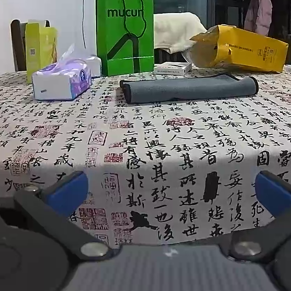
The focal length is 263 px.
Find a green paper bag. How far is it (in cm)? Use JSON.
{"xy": [125, 32], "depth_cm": 80.1}
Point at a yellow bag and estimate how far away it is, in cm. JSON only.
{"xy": [244, 48], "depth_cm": 78.6}
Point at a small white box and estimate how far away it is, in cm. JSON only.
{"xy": [172, 68], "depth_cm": 81.4}
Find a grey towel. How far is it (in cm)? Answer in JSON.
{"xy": [189, 89], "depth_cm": 52.9}
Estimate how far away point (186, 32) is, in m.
1.720
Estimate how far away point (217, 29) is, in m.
0.723
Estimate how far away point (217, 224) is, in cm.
32.2
